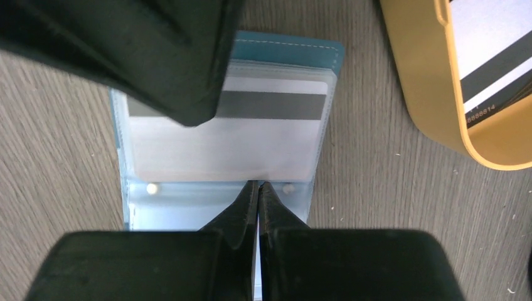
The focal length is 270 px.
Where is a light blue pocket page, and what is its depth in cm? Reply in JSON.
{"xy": [189, 165], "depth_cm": 12.9}
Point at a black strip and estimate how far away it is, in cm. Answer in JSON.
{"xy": [510, 58], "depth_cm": 12.9}
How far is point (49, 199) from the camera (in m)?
0.137
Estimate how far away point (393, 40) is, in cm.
12.5
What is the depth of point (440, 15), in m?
0.094
